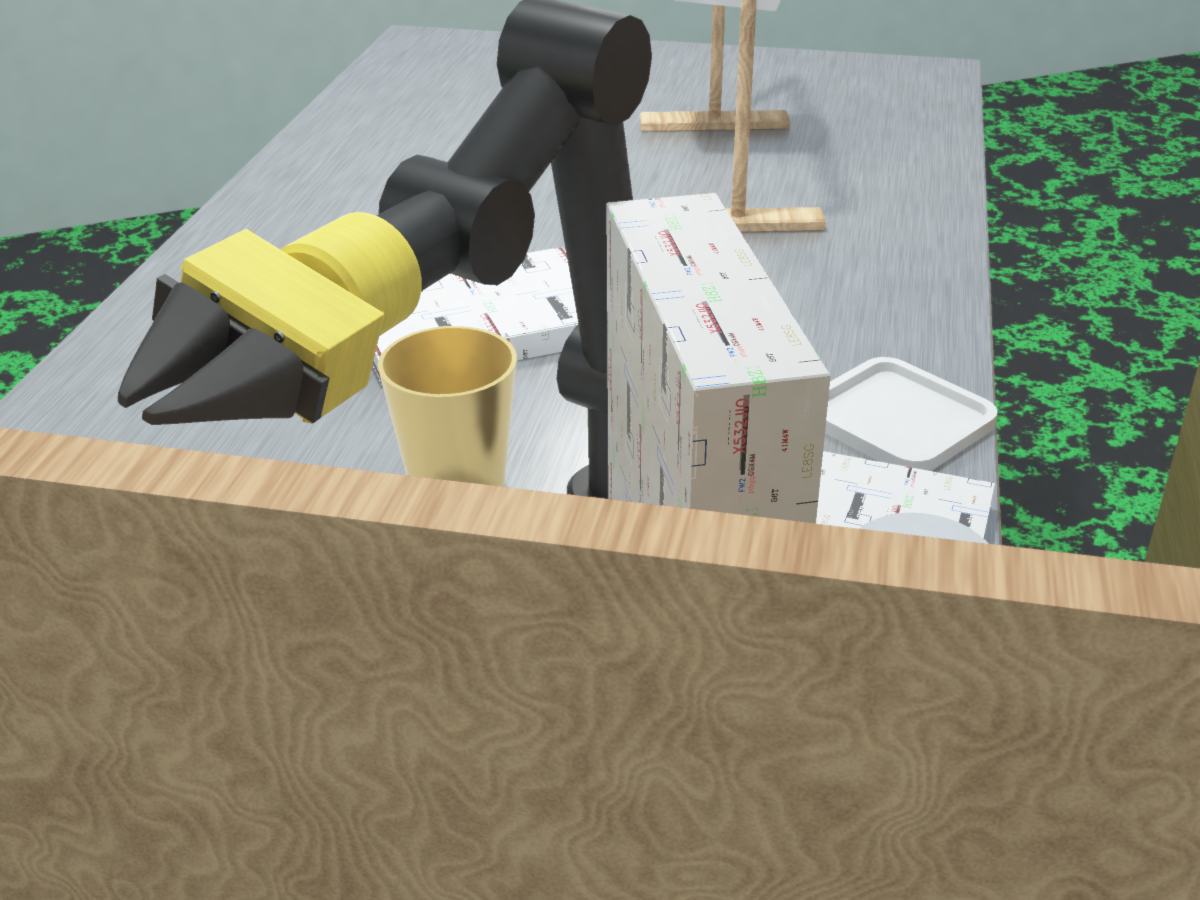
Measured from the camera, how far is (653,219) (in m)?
0.679

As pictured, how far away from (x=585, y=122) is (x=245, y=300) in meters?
0.223

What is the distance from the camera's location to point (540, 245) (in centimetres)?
128.1

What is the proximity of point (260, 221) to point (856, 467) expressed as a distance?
663mm

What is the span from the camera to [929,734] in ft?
1.121

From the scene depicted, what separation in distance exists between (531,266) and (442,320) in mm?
115

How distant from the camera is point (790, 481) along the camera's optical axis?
0.586 meters

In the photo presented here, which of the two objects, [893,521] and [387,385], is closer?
[893,521]

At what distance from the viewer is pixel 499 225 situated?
699 mm

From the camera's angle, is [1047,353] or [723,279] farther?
[1047,353]

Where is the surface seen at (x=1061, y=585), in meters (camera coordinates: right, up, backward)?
(0.105, -0.031, -0.318)

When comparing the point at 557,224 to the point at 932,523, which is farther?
the point at 557,224

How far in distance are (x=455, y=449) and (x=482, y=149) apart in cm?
25.1

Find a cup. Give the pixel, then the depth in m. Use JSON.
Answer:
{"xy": [455, 420], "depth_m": 0.881}

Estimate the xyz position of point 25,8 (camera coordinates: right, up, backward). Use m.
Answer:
(-1.219, 0.937, -2.968)

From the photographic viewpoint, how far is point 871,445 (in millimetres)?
992

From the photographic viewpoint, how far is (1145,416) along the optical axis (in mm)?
2551

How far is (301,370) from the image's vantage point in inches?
22.51
